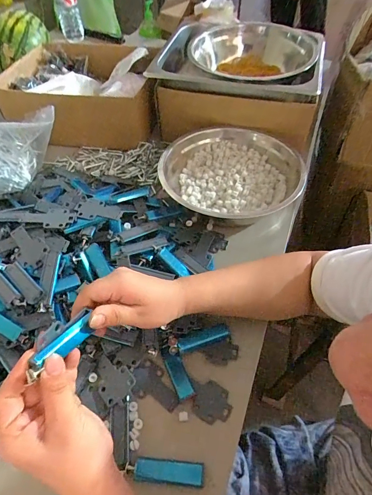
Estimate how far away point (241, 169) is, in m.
0.550
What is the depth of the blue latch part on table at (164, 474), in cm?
34.3
